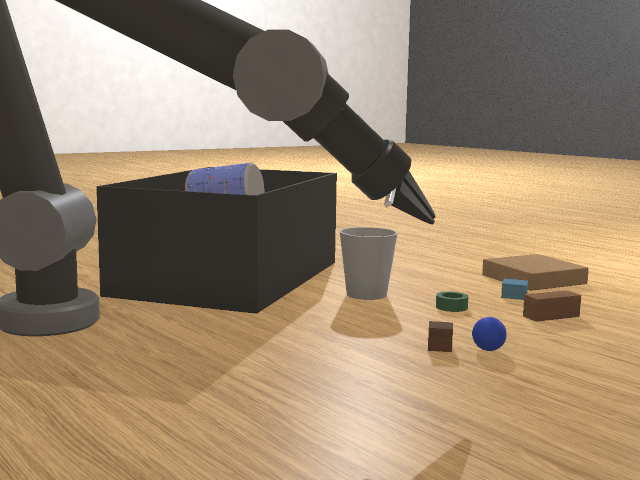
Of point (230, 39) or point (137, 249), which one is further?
point (137, 249)

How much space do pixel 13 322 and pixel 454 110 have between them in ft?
15.008

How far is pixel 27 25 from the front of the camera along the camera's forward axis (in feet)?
12.626

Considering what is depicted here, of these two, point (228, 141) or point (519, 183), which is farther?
point (228, 141)

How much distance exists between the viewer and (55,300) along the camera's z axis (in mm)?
1009

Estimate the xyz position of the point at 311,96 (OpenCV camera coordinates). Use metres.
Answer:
(-0.009, -0.159, 0.858)

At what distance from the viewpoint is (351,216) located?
2046mm

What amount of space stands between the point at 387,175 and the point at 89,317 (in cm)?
43.6

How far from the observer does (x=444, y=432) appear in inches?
28.43

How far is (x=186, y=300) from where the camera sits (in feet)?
3.743

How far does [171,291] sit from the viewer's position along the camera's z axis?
1146 millimetres

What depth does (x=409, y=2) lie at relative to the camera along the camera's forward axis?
215.14 inches

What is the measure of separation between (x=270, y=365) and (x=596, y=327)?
474 mm

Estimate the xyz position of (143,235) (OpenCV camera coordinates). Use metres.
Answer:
(-0.261, -0.007, 1.145)

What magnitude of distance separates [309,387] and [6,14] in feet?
1.984

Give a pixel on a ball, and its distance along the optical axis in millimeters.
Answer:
(489, 333), 939 millimeters

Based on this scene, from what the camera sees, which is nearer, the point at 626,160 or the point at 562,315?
the point at 562,315

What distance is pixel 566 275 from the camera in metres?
1.301
